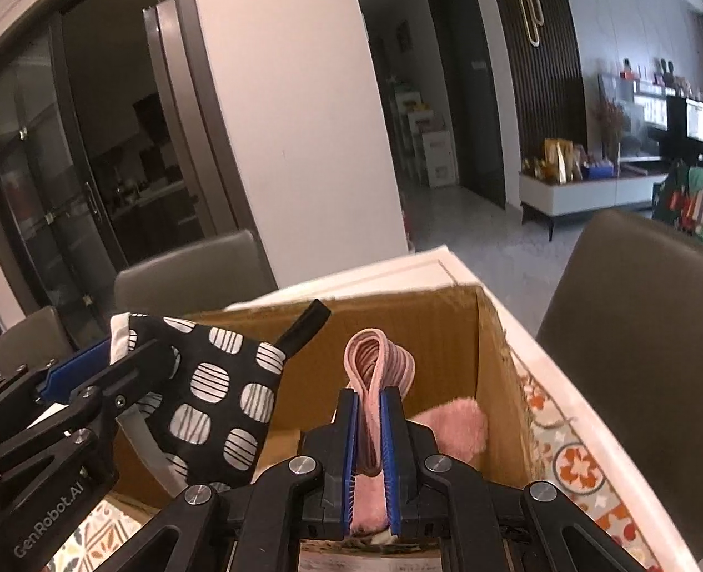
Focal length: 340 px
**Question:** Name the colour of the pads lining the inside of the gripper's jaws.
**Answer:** Blue

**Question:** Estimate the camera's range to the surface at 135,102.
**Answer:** 8.4 ft

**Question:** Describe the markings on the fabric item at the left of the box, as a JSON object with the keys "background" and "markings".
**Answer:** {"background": "black", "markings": "white rounded spots with thin dark stripes"}

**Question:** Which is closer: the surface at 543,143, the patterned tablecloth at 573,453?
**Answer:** the patterned tablecloth at 573,453

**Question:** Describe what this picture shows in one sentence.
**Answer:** A black gripper holds a folded pink cloth item over an open cardboard box on a dining table, with a spotted fabric item at the left and chairs and a living area in the background.

